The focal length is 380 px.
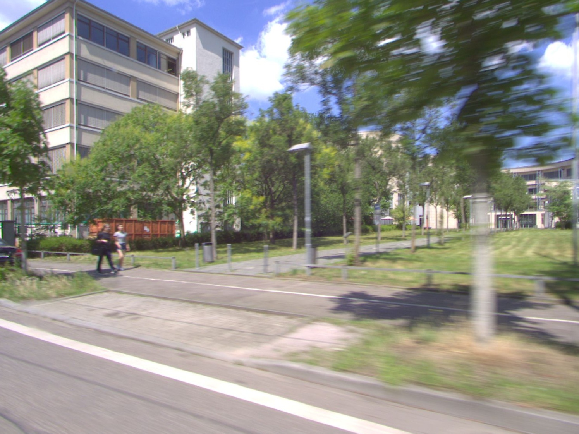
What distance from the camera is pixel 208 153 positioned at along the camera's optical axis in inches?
649

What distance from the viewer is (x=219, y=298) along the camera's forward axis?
8174mm

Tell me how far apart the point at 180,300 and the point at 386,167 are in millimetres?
23860

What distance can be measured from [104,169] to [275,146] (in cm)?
888

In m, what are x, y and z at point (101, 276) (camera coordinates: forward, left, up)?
(12.12, 5.87, -1.79)

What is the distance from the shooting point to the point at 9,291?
29.4ft

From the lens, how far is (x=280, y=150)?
19.7 meters

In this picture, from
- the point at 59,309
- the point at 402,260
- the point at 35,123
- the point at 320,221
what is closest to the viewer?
the point at 59,309

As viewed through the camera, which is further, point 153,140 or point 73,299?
point 153,140

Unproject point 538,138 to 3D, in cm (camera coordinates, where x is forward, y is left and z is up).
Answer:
(403, -269, 82)

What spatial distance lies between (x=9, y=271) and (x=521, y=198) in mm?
55531

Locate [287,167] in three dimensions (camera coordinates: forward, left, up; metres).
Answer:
(20.64, 0.08, 2.58)

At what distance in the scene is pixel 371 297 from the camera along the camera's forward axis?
793 centimetres

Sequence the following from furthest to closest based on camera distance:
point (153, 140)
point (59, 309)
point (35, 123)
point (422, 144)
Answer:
point (153, 140) > point (422, 144) > point (35, 123) > point (59, 309)

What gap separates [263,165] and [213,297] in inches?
564

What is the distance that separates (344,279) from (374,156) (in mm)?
21469

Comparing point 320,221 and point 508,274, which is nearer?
point 508,274

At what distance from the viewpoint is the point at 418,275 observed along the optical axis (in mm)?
9738

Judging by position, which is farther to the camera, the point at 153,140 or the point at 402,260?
the point at 153,140

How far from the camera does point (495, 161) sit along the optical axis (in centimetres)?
388

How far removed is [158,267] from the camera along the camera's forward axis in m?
13.6

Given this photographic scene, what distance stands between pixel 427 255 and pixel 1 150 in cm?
1457

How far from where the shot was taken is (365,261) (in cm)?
1410
